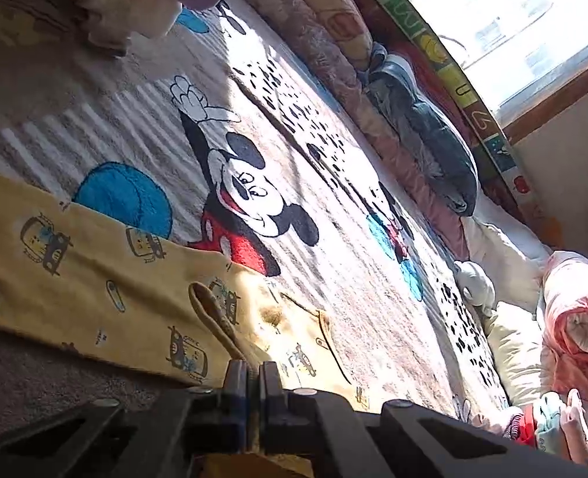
**Question:** Would you say the surface at (346, 286) or the surface at (513, 460) is farther from the camera?
**Answer:** The surface at (346, 286).

**Question:** Range to the surface at (535, 59)?
**Answer:** About 1573 millimeters.

**Question:** Between the surface at (479, 166) and the surface at (252, 240), which is at greater depth?
**Answer:** The surface at (479, 166).

**Question:** the depth at the surface at (434, 282)?
**Answer:** About 906 millimeters.

**Question:** Can you estimate how far the surface at (535, 59) is from the surface at (346, 286)?
**Answer:** About 1695 millimeters.

**Question:** Distance of the surface at (494, 398) from the lens?
**Answer:** About 854 millimeters.

**Question:** How far would I have to move to get from the surface at (252, 240) to the surface at (479, 166) in a straight line?
**Answer:** About 1597 millimeters.

